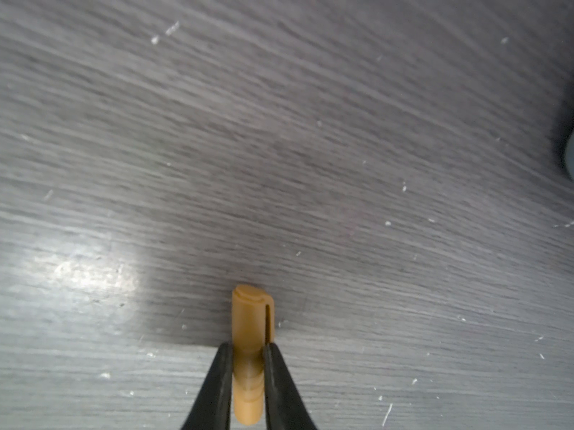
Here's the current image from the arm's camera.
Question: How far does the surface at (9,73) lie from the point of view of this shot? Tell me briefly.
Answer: I'd estimate 52 mm.

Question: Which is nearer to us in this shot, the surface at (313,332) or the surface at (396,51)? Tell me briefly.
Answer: The surface at (396,51), it seems.

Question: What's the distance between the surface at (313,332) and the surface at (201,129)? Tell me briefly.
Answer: roughly 94 mm

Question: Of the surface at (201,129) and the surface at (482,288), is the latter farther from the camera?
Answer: Yes.

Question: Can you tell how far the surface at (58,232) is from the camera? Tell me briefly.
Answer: Roughly 66 mm from the viewpoint.

